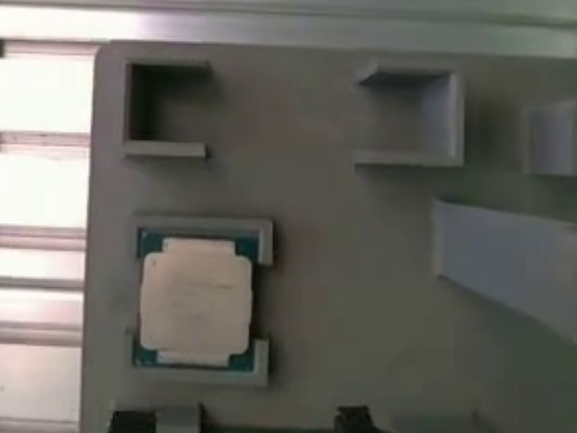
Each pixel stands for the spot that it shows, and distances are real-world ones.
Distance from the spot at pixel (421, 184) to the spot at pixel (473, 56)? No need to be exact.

6 centimetres

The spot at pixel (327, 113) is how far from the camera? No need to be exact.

32 centimetres

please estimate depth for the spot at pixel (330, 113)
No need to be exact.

32 centimetres

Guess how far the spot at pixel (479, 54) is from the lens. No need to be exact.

34 centimetres

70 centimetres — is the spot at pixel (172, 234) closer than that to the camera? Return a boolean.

true

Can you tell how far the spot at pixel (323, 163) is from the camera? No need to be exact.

33 centimetres

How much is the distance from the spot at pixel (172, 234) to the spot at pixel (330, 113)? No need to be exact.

8 centimetres

